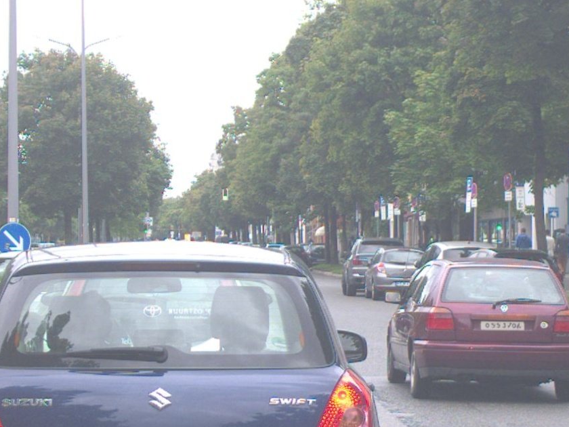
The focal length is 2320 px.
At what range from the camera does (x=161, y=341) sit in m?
8.28

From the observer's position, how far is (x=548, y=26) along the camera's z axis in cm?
4541

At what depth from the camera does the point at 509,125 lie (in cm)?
5260

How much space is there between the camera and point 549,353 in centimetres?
2172

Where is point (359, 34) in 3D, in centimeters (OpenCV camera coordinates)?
(235, -559, 7349)

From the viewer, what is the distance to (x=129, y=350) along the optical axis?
316 inches

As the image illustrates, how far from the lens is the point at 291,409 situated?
798 cm

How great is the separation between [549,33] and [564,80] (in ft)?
26.7

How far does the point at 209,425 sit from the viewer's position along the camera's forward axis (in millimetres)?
7885

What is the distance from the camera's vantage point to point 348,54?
7295 cm

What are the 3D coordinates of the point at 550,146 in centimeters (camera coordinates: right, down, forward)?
(606, -152, 5332)

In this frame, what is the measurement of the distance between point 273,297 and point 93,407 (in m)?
1.13

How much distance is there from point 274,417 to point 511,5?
127 ft

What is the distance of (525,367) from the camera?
71.5ft

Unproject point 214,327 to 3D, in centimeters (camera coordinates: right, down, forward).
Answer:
(-25, 39, 810)
